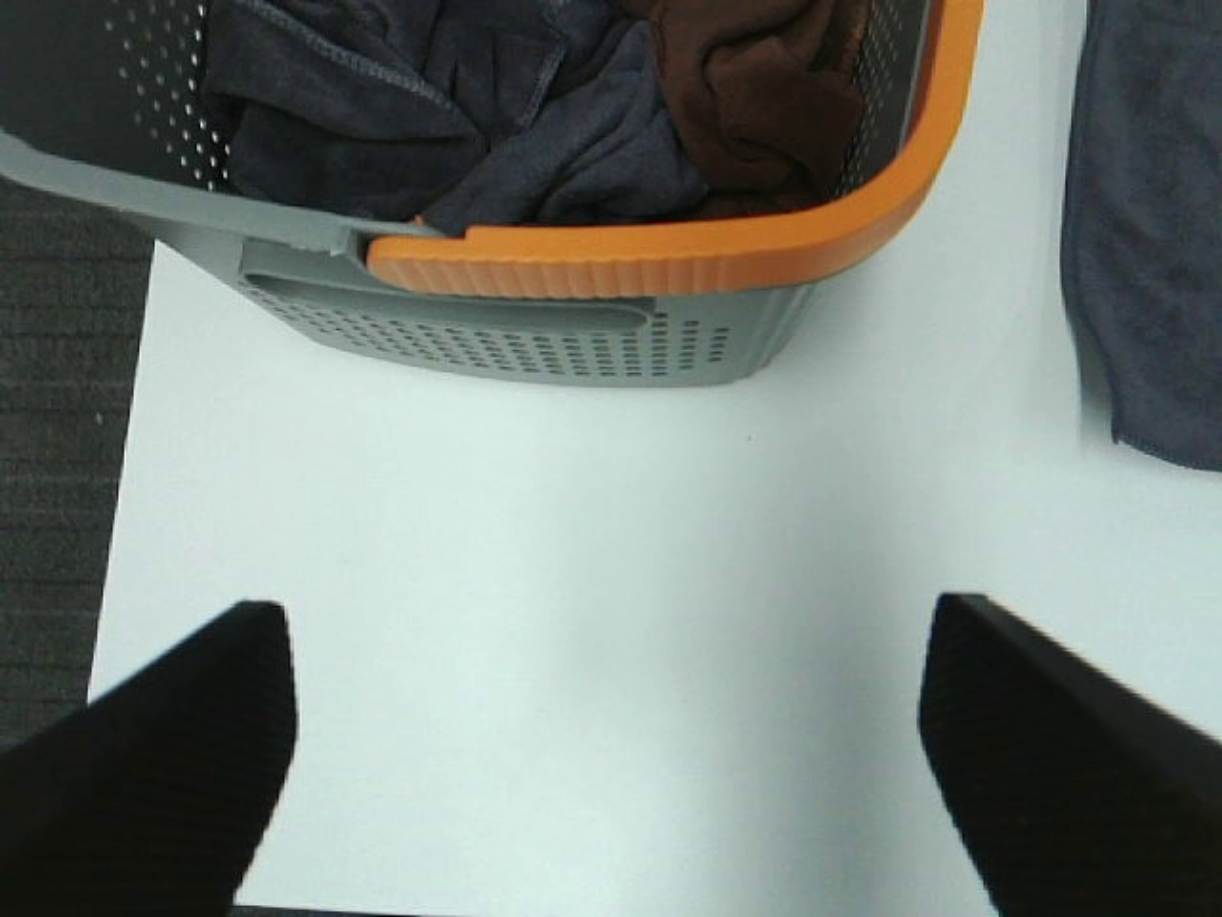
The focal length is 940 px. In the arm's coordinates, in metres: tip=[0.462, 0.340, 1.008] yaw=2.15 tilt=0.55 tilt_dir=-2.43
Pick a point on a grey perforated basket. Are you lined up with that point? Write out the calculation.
Grey perforated basket: at (556, 335)
Where the gripper would land: (644, 610)
Error right in the image ≈ -0.028 m
Error up in the image ≈ 0.091 m
Image right, in the arm's axes = (cos(yaw), sin(yaw)) = (cos(2.15), sin(2.15)) = (-0.547, 0.837)
Image up, in the arm's axes = (-sin(yaw), cos(yaw)) = (-0.837, -0.547)
Move = error right × image right + error up × image up = -0.028 × (-0.547, 0.837) + 0.091 × (-0.837, -0.547) = (-0.061, -0.073) m
Target = tip + move = (0.462, 0.340) + (-0.061, -0.073) = (0.401, 0.267) m
Length of the move = √((-0.061)² + (-0.073)²) = 0.095 m
Lined up (within 0.02 m)? 0.095 ≥ 0.02, so no
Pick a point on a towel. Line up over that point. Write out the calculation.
Towel: at (1156, 251)
Where the gripper would land: (644, 610)
Error right in the image ≈ 0.221 m
Error up in the image ≈ 0.155 m
Image right, in the arm's axes = (cos(yaw), sin(yaw)) = (cos(2.15), sin(2.15)) = (-0.547, 0.837)
Image up, in the arm's axes = (-sin(yaw), cos(yaw)) = (-0.837, -0.547)
Move = error right × image right + error up × image up = 0.221 × (-0.547, 0.837) + 0.155 × (-0.837, -0.547) = (-0.251, 0.100) m
Target = tip + move = (0.462, 0.340) + (-0.251, 0.100) = (0.211, 0.440) m
Length of the move = √((-0.251)² + 0.100²) = 0.270 m
Lined up before the move (within 0.02 m)? 0.270 ≥ 0.02, so no
